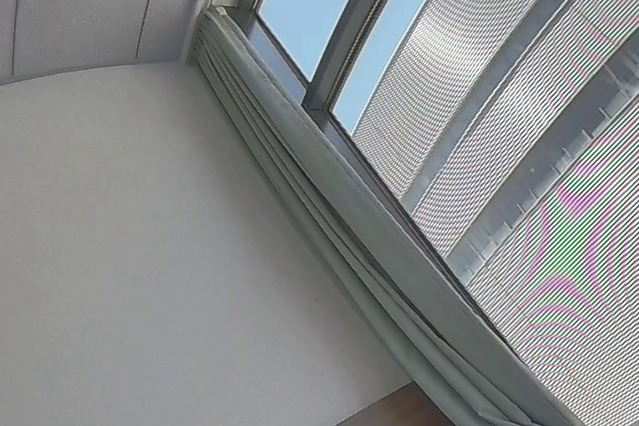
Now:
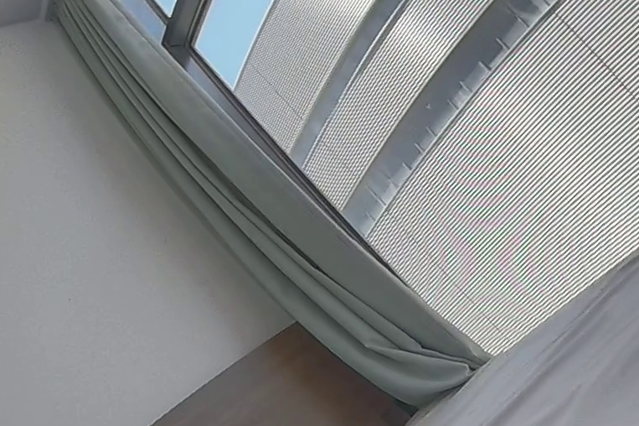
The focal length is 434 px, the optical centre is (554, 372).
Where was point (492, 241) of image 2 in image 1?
[607, 326]
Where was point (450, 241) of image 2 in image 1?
[567, 321]
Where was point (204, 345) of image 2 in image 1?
[326, 394]
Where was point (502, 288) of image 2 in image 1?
[612, 370]
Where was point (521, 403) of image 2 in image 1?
out of view
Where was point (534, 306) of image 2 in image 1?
out of view
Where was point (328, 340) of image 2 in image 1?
[442, 402]
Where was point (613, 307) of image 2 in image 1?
out of view
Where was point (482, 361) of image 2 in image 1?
out of view
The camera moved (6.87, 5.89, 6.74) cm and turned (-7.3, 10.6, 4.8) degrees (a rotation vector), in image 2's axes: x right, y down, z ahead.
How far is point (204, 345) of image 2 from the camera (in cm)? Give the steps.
Same point in image 1: (326, 394)
Lens distortion: too large to triangulate
Depth by eye ≈ 98.9 cm
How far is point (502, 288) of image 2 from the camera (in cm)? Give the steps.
Same point in image 1: (612, 370)
Lens distortion: small
Without the rotation = (612, 370) rotated by (7.3, -10.6, -4.8) degrees = (529, 313)
Disparity in x = 529 - 502 = 27 px
Pixels from centre = 529 - 554 = -25 px
Depth = (focal length · move right - pixels from centre · move ahead) / disparity = (434 · 6.87 - (-25) · 6.74) / 27 = (2981.58 - (-168.5)) / 27 = 3150.08 / 27 = 116.7 cm
